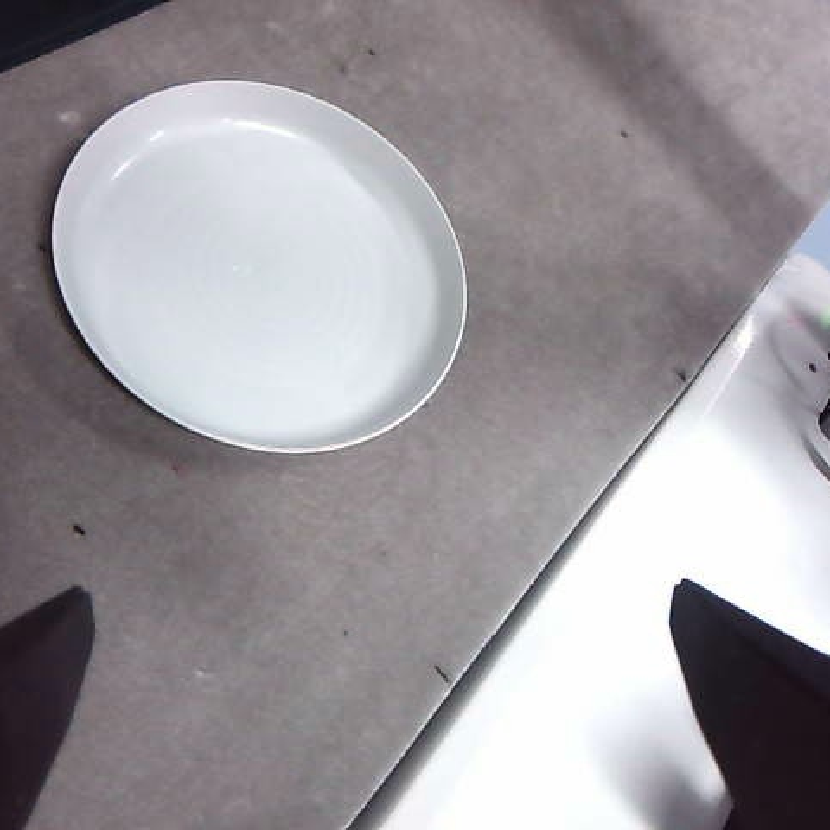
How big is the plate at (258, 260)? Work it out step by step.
Real size ≈ 18.6 cm
Edges: (77, 156), (443, 376)
Size in pixels = √((443 - 77)² + (376 - 156)²) = 427 px
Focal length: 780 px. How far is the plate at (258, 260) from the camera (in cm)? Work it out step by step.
Distance from the camera = focal length · real size / size in pixels = 780 · 18.6 / 427 = 34.0 cm
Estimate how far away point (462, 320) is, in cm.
38.1
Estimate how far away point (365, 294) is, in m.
0.381
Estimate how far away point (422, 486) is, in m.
0.361
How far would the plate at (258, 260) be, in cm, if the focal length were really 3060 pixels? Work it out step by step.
Distance from the camera = focal length · real size / size in pixels = 3060 · 18.6 / 427 = 133.3 cm
